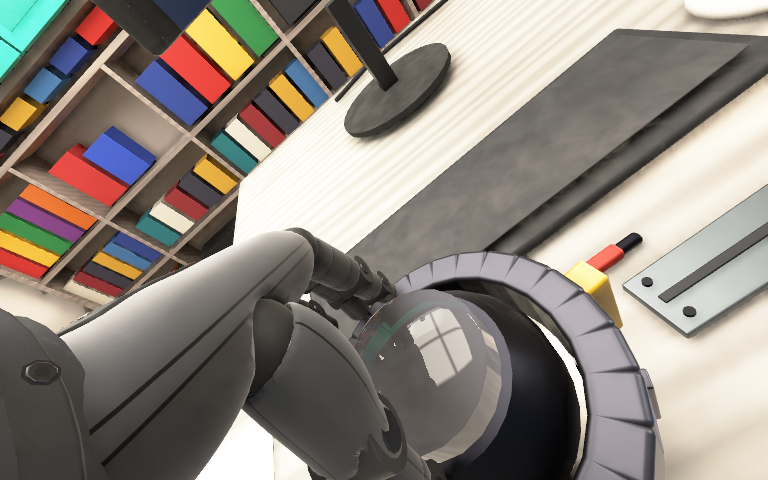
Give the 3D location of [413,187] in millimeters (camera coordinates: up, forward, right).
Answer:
(95, 591, 54)

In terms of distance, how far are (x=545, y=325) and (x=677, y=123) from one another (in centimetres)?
32.2

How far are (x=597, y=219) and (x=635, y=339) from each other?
0.134m

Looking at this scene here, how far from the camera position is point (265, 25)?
179.6 centimetres

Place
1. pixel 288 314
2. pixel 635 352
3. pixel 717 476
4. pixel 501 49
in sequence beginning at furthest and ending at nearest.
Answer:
pixel 501 49, pixel 635 352, pixel 717 476, pixel 288 314

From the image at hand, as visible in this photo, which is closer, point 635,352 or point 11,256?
point 635,352

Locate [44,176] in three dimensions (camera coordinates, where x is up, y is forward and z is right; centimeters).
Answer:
(37.4, 191.7, -199.7)

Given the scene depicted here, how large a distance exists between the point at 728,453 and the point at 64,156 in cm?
271.1

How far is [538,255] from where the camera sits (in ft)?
1.223

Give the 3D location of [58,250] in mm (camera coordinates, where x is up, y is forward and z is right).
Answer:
(-68, 2119, -2116)

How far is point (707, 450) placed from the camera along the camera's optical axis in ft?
0.722

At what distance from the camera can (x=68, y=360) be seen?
0.050 meters

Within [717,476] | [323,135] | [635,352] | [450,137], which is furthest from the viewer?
[323,135]

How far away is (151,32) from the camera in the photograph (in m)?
0.632

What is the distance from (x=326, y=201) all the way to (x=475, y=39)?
20.90 inches

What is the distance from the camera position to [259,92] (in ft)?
6.751

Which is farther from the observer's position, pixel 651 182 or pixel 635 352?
pixel 651 182

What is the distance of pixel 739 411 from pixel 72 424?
0.347 meters

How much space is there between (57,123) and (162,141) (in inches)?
19.62

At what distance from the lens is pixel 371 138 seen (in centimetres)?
81.5

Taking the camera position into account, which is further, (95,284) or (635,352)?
(95,284)

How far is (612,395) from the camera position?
0.393 ft

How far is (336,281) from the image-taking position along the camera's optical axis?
0.156 meters
